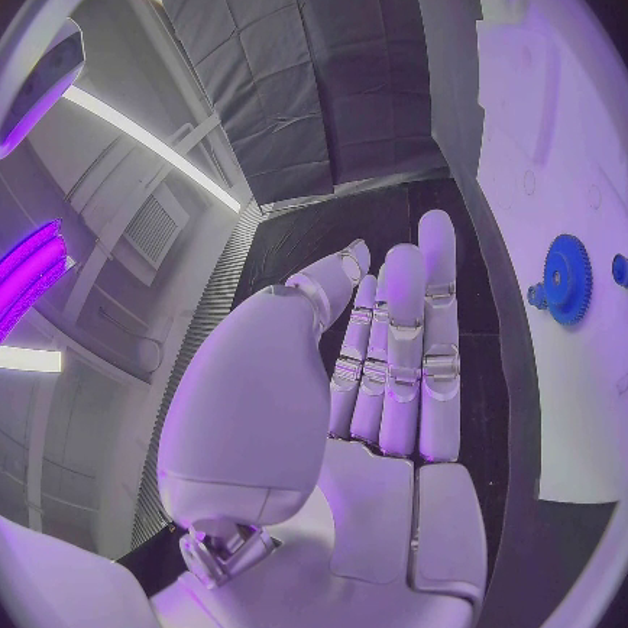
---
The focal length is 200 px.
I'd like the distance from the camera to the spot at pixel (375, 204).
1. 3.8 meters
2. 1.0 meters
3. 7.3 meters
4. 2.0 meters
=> 2
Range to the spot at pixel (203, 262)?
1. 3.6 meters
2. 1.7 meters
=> 2
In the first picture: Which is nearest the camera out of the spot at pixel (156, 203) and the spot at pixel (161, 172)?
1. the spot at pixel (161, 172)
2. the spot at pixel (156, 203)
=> 1
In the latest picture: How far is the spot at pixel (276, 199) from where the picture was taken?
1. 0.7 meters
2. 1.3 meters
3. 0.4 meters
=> 2
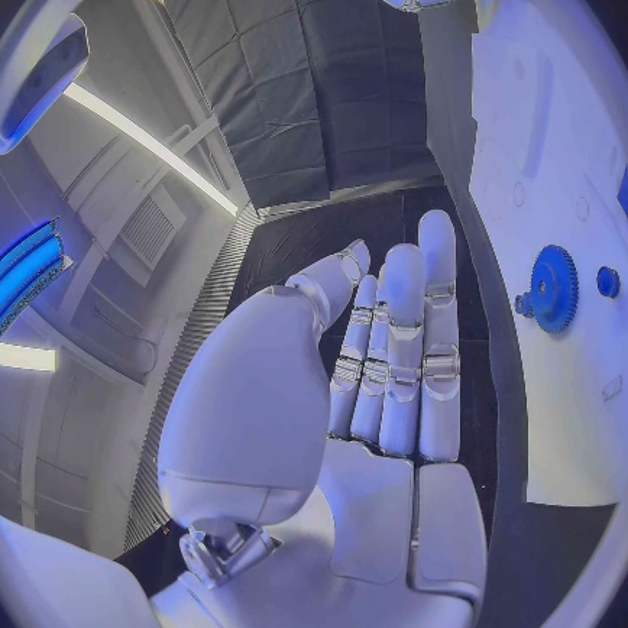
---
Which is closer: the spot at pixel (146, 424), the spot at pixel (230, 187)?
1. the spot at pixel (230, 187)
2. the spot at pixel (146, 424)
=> 2
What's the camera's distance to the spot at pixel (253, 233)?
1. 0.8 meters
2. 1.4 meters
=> 2
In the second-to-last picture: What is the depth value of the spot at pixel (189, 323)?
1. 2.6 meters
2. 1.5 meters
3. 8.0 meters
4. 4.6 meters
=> 2
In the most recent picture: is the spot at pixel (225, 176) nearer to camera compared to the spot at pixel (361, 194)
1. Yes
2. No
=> 2
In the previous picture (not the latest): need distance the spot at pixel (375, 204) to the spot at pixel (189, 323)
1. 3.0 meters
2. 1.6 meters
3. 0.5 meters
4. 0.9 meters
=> 2
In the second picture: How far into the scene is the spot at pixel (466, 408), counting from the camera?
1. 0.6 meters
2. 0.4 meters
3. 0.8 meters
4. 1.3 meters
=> 1
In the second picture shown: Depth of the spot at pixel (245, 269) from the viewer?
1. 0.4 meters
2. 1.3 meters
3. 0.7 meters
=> 2
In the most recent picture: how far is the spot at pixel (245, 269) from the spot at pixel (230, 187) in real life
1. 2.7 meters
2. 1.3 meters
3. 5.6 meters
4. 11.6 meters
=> 2
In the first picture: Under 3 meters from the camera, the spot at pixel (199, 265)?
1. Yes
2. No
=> 1
